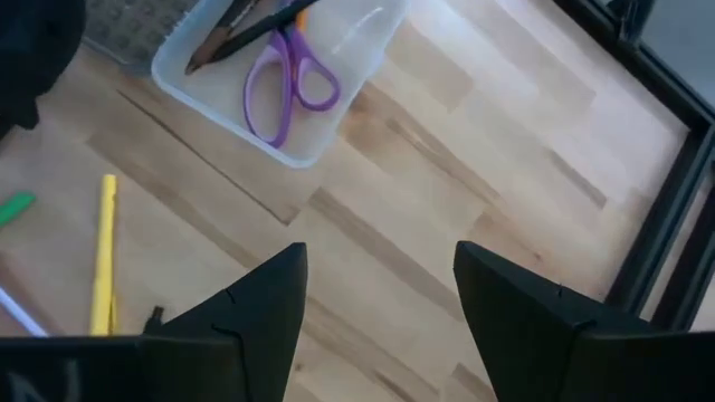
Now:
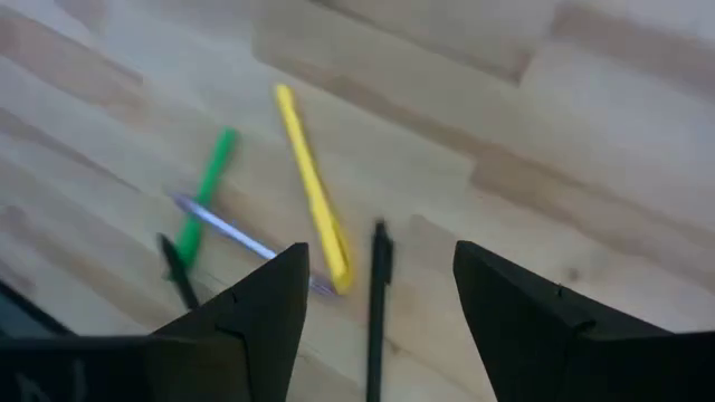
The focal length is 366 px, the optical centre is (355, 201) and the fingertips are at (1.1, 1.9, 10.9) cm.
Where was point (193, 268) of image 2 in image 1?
out of view
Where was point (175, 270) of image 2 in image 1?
out of view
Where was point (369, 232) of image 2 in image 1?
[146, 316]
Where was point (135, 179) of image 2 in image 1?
out of view
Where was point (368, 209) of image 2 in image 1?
[151, 294]
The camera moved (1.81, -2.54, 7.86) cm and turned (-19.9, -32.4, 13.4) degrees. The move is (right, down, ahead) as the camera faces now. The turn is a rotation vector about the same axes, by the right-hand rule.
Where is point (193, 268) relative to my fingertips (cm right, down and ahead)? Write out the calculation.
In image 1: out of view, so can't triangulate
Estimated depth ≈ 29.4 cm
Right of the camera = (x - centre x) * depth / focal length = (193 - 355) * 29.4 / 366 = -13.0 cm
Down from the camera = (y - centre y) * depth / focal length = (268 - 201) * 29.4 / 366 = 5.4 cm
From the fingertips = (right, down, depth) - fingertips = (-13.0, 5.4, 29.4) - (1.1, 1.9, 10.9) = (-14.1, 3.5, 18.5) cm
Would the fingertips close on that exact spot? no
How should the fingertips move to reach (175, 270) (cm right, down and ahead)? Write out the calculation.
In image 1: out of view, so can't triangulate
Estimated depth ≈ 28.9 cm
Right of the camera ≈ -14.3 cm
Down from the camera ≈ 5.6 cm
From the fingertips = (right, down, depth) - fingertips = (-14.3, 5.6, 28.9) - (1.1, 1.9, 10.9) = (-15.4, 3.7, 18.0) cm
Would the fingertips close on that exact spot? no
